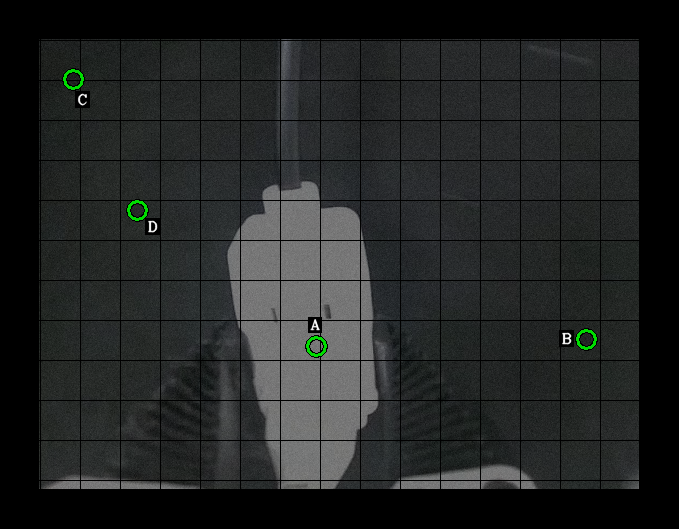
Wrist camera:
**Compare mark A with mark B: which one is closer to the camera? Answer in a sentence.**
The closer one is mark A.

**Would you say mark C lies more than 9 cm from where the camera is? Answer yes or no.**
yes

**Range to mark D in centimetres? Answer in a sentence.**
I'd estimate 13.6 cm.

